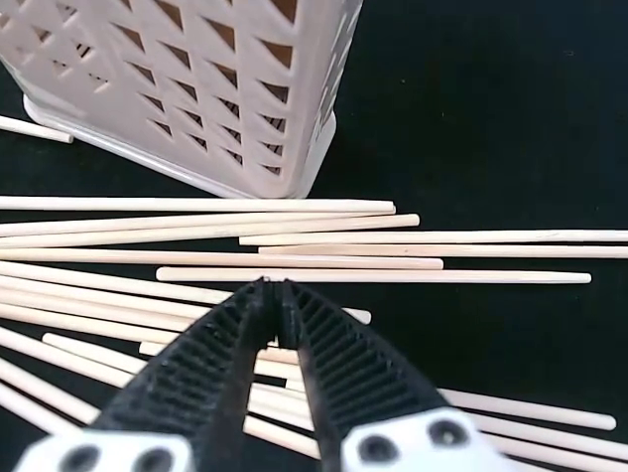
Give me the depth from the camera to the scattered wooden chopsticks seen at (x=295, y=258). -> 19.6 cm
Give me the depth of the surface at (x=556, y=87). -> 24.9 cm
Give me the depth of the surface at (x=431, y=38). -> 25.6 cm
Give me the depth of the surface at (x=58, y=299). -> 18.3 cm
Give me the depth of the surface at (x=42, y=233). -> 19.1 cm
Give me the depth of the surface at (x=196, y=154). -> 18.8 cm
